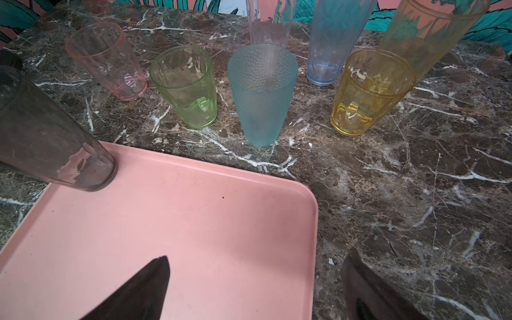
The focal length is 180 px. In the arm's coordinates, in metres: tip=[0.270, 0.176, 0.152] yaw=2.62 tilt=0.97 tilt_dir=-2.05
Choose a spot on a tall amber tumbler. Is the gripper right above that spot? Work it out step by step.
Tall amber tumbler: pixel (429, 24)
Going straight down, the gripper lands at: (258, 270)
Gap right in the image ≈ 0.199 m
Gap up in the image ≈ 0.223 m
Image right, in the arm's axes = (cos(yaw), sin(yaw)) = (cos(2.62), sin(2.62)) = (-0.867, 0.498)
Image up, in the arm's axes = (-sin(yaw), cos(yaw)) = (-0.498, -0.867)
Move = gap right × image right + gap up × image up = 0.199 × (-0.867, 0.498) + 0.223 × (-0.498, -0.867) = (-0.284, -0.094) m
New position = tip + move = (0.270, 0.176) + (-0.284, -0.094) = (-0.014, 0.082) m
Distance to move = √((-0.284)² + (-0.094)²) = 0.299 m
Lined up (within 0.02 m)? 0.299 ≥ 0.02, so no
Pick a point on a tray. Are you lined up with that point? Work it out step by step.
Tray: pixel (230, 222)
Going straight down, the gripper lands at: (258, 270)
Gap right in the image ≈ -0.037 m
Gap up in the image ≈ 0.052 m
Image right, in the arm's axes = (cos(yaw), sin(yaw)) = (cos(2.62), sin(2.62)) = (-0.867, 0.498)
Image up, in the arm's axes = (-sin(yaw), cos(yaw)) = (-0.498, -0.867)
Move = gap right × image right + gap up × image up = -0.037 × (-0.867, 0.498) + 0.052 × (-0.498, -0.867) = (0.006, -0.064) m
New position = tip + move = (0.270, 0.176) + (0.006, -0.064) = (0.276, 0.112) m
Distance to move = √(0.006² + (-0.064)²) = 0.064 m
Lined up (within 0.02 m)? 0.064 ≥ 0.02, so no
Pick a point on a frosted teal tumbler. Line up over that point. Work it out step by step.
Frosted teal tumbler: pixel (262, 96)
Going straight down, the gripper lands at: (258, 270)
Gap right in the image ≈ 0.010 m
Gap up in the image ≈ 0.151 m
Image right, in the arm's axes = (cos(yaw), sin(yaw)) = (cos(2.62), sin(2.62)) = (-0.867, 0.498)
Image up, in the arm's axes = (-sin(yaw), cos(yaw)) = (-0.498, -0.867)
Move = gap right × image right + gap up × image up = 0.010 × (-0.867, 0.498) + 0.151 × (-0.498, -0.867) = (-0.084, -0.126) m
New position = tip + move = (0.270, 0.176) + (-0.084, -0.126) = (0.186, 0.050) m
Distance to move = √((-0.084)² + (-0.126)²) = 0.151 m
Lined up before the move (within 0.02 m)? 0.151 ≥ 0.02, so no
